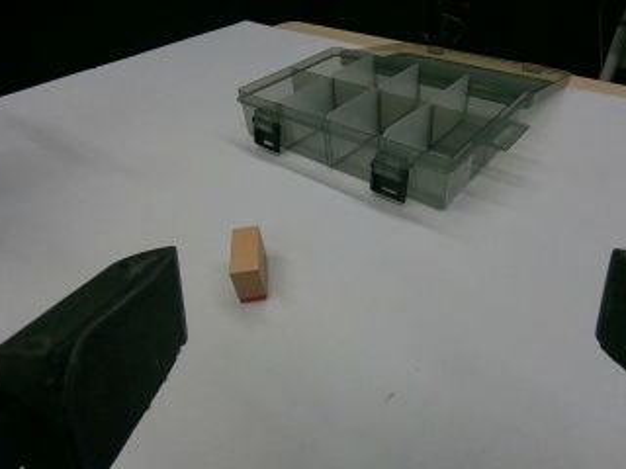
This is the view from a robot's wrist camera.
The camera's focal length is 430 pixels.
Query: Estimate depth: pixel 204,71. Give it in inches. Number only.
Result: 20.2
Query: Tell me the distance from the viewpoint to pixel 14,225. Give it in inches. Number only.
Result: 12.2
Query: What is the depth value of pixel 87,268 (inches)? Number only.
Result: 10.6
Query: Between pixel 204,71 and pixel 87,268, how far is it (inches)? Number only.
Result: 12.7
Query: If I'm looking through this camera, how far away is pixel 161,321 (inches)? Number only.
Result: 3.0
